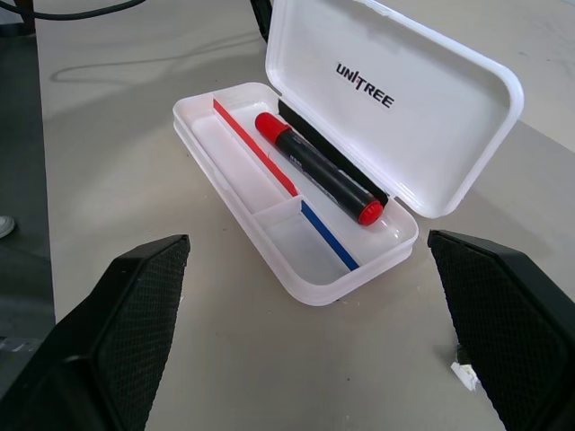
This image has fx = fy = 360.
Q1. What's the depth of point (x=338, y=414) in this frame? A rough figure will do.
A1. About 17 cm

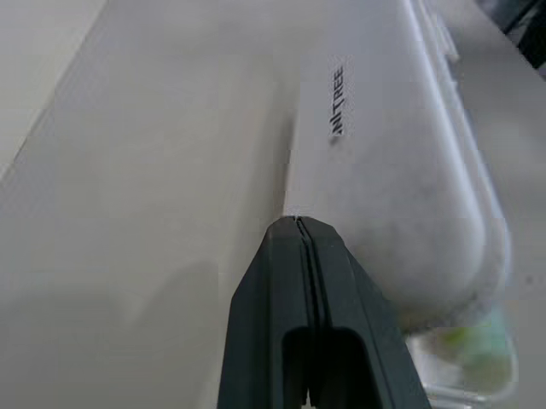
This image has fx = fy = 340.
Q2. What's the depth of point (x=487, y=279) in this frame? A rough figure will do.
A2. About 7 cm

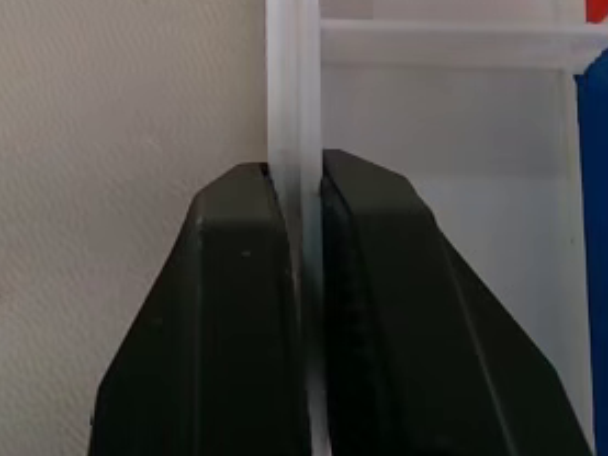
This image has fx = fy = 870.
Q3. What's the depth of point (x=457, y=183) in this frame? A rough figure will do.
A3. About 11 cm

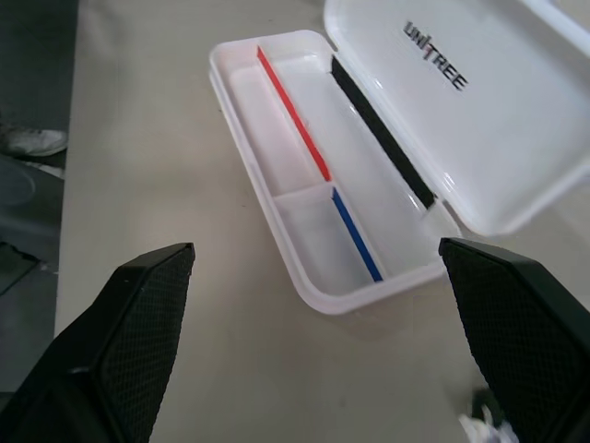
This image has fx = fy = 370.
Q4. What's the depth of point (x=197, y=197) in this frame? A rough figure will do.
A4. About 22 cm

